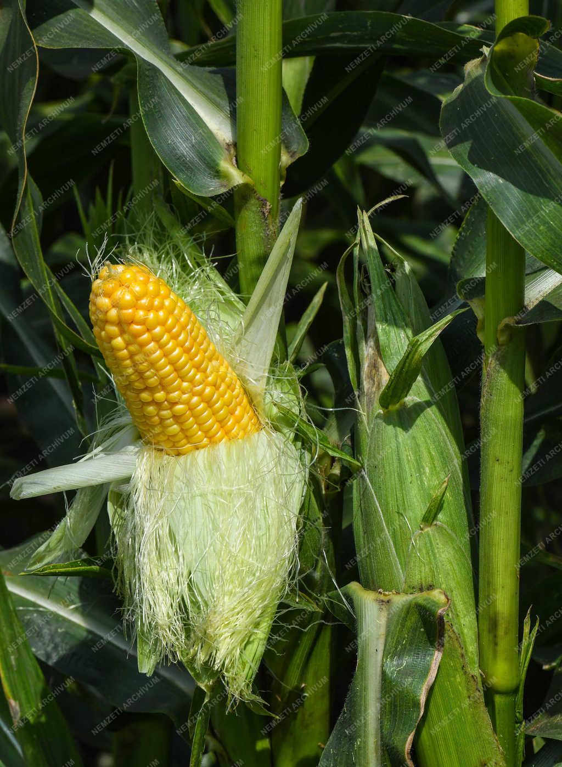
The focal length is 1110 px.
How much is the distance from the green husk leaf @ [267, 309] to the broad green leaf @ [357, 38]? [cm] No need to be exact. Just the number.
15
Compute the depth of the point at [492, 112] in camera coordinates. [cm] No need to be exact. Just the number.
43
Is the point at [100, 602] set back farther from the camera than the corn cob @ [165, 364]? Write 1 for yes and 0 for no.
1
